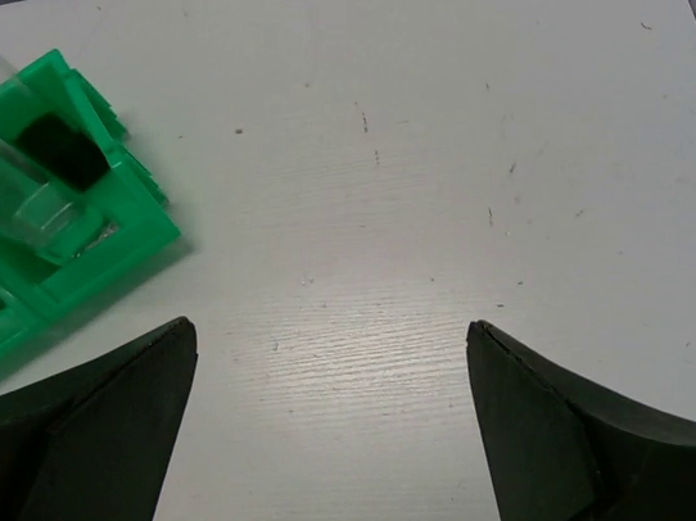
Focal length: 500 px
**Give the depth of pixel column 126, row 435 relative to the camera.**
Pixel column 126, row 435 lies at roughly 10.3 centimeters from the camera.

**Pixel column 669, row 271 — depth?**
Pixel column 669, row 271 appears at a camera distance of 34.1 centimeters.

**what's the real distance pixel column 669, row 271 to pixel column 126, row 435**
The straight-line distance between pixel column 669, row 271 and pixel column 126, row 435 is 35.9 centimeters.

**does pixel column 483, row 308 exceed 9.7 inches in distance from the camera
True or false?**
true

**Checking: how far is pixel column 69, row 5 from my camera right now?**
Pixel column 69, row 5 has a depth from the camera of 54.5 centimeters.

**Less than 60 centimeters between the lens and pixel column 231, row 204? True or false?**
true

